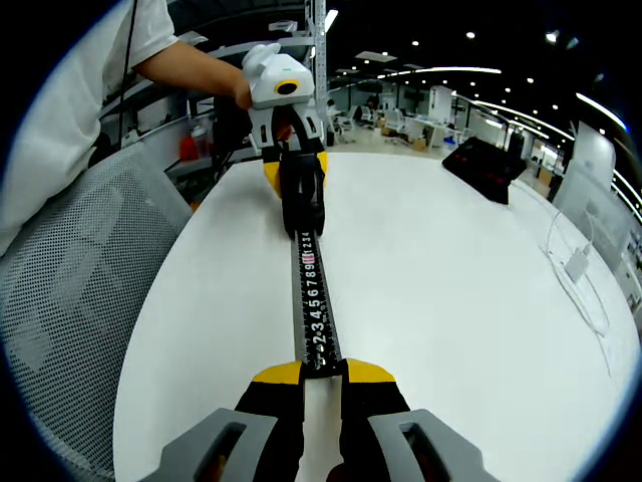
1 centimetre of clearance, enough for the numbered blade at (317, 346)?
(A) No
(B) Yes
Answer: A
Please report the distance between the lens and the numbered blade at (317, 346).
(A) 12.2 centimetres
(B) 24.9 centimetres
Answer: A
